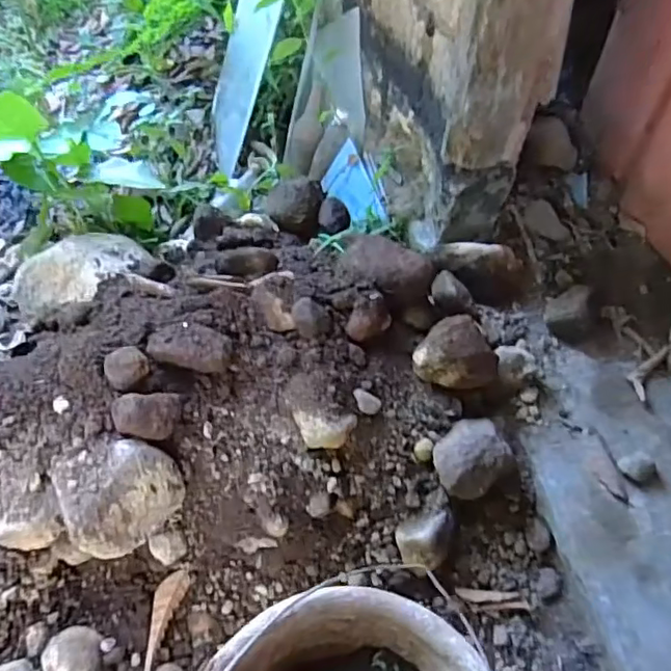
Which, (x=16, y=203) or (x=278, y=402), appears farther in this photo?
(x=16, y=203)

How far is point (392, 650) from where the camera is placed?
514 mm

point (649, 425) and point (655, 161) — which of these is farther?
point (655, 161)

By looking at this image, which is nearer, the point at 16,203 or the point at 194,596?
the point at 194,596

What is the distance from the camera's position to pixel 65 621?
0.70 m

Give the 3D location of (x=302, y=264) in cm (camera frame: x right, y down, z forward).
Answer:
(-5.5, -11.9, 97.4)

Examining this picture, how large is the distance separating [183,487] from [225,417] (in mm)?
96

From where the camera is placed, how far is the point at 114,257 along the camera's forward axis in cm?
95.2

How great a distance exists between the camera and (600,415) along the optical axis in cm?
81.8

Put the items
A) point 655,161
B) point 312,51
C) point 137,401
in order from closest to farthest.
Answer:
point 137,401, point 655,161, point 312,51

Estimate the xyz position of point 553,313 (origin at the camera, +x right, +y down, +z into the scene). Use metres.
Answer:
(0.333, -0.034, 0.892)

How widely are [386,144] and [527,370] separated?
2.070ft

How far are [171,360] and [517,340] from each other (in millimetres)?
513

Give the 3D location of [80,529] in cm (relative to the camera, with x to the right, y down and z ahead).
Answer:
(-26.4, 20.1, 60.4)

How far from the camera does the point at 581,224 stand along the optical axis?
1027mm

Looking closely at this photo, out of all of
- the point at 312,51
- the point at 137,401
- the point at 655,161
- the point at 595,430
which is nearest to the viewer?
the point at 137,401

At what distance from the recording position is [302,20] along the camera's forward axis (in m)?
1.36

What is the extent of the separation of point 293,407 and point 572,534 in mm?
376

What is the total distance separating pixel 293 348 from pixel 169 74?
1380mm

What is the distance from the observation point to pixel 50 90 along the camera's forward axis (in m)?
1.68

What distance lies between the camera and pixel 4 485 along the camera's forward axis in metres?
0.67

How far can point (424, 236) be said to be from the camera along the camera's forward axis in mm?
1055

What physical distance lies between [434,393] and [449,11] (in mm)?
547
